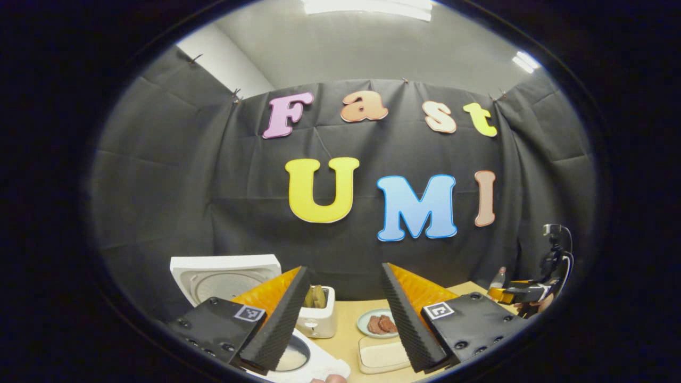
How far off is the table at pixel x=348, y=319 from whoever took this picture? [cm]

55.1 cm

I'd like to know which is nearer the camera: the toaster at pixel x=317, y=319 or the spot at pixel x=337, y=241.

the toaster at pixel x=317, y=319

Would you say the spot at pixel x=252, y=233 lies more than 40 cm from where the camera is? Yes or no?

yes

